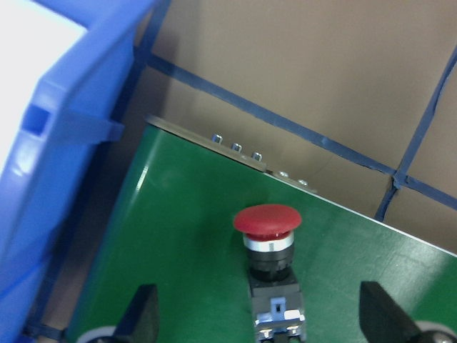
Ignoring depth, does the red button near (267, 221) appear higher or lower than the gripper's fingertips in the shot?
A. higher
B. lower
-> A
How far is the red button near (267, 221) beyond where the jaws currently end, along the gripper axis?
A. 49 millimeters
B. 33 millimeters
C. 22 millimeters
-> A
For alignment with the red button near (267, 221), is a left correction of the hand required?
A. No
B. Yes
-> A
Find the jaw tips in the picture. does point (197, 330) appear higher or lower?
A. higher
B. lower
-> B
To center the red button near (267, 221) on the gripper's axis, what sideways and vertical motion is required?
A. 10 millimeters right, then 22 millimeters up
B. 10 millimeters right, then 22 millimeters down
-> A
